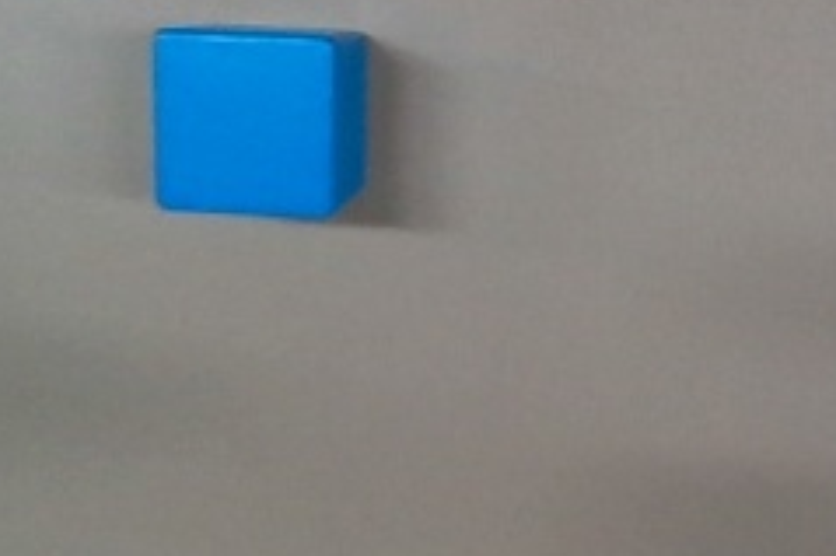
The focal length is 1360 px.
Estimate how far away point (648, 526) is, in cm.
43.5
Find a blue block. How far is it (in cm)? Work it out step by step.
Pixel: (257, 106)
Edge pixels: (260, 29), (260, 215)
Size in the image = 215 − 29 = 186 px
Physical size ≈ 5.0 cm
Depth = focal length × physical size ÷ size in the image = 1360 × 5.0 ÷ 186 = 36.6 cm
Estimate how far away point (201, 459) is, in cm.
43.2
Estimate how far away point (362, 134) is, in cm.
39.7
